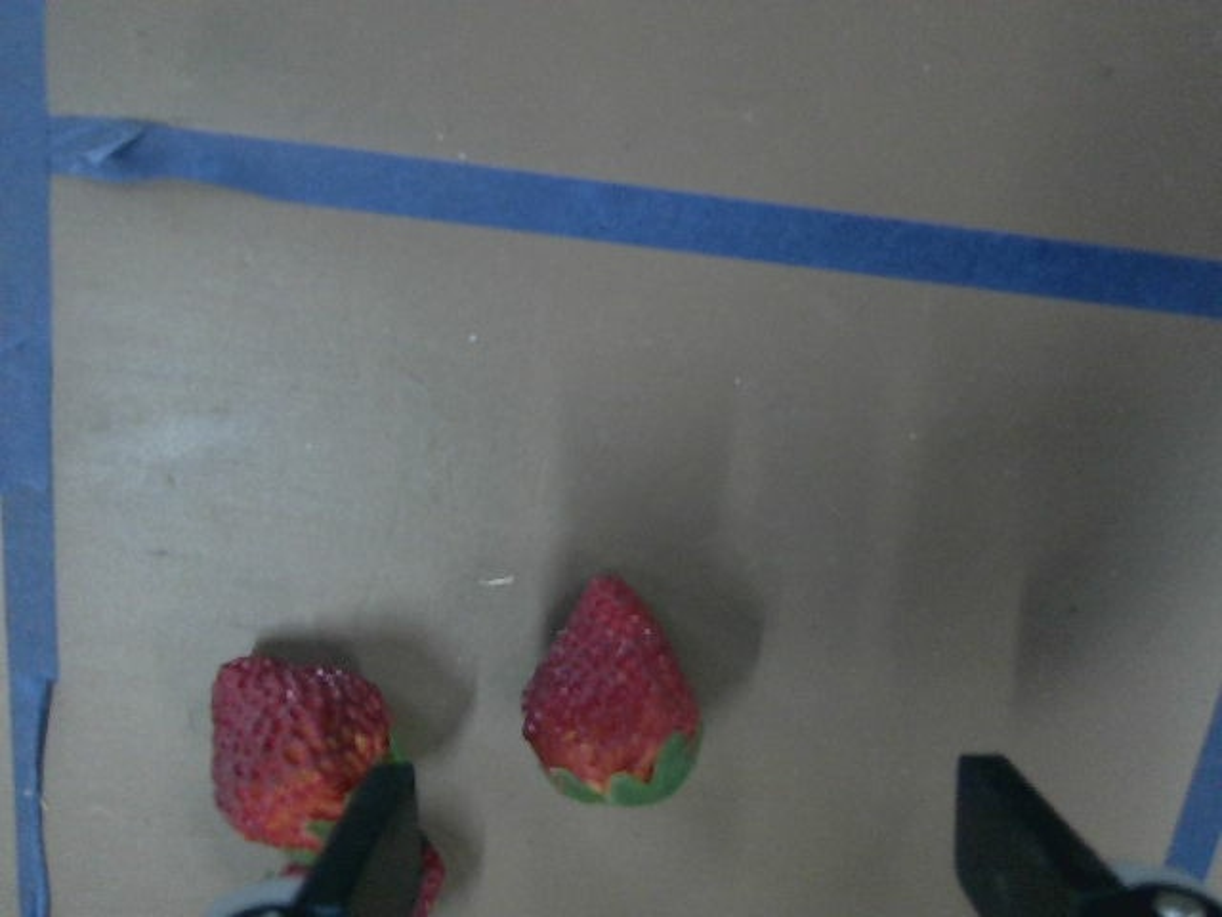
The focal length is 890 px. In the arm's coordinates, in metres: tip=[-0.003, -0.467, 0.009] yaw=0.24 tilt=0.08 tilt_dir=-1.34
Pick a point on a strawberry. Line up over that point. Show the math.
Strawberry: at (608, 705)
Where the gripper would land: (681, 780)
Gap right in the picture ~ -0.012 m
Gap up in the picture ~ 0.019 m
Picture right, in the arm's axes = (cos(yaw), sin(yaw)) = (cos(0.24), sin(0.24)) = (0.971, 0.238)
Picture up, in the arm's axes = (-sin(yaw), cos(yaw)) = (-0.238, 0.971)
Move = gap right * picture right + gap up * picture up = -0.012 * (0.971, 0.238) + 0.019 * (-0.238, 0.971) = (-0.016, 0.016) m
New position = tip + move = (-0.003, -0.467) + (-0.016, 0.016) = (-0.019, -0.451) m
Distance to move = sqrt((-0.016)**2 + 0.016**2) = 0.023 m
Lined up before the move (within 0.02 m)? 0.023 >= 0.02, so no
